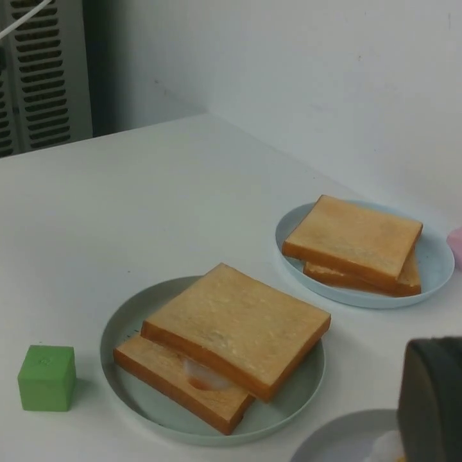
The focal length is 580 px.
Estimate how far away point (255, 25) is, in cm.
81.1
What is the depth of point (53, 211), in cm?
70.0
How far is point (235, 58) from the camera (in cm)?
87.1
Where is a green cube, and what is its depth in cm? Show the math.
Location: (47, 378)
Endpoints: (46, 345), (46, 411)
Size in the image = 411 - 345 = 66 px
True size ~ 4.9 cm
Depth = focal length * true size / size in the image = 580 * 4.9 / 66 = 43.1 cm
